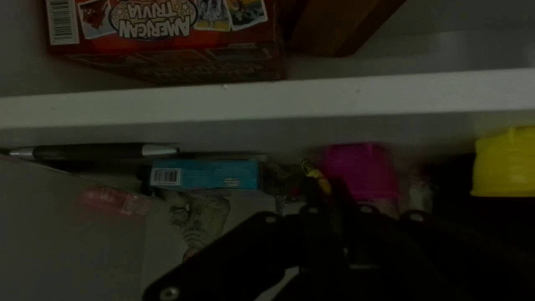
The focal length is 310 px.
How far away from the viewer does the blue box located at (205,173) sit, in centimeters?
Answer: 23.5
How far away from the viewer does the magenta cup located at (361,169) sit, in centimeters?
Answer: 19.8
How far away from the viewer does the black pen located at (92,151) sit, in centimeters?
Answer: 22.2
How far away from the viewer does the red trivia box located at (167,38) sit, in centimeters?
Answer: 34.1
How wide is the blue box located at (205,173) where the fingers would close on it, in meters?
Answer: 0.022
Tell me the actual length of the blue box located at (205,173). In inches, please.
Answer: 3.4
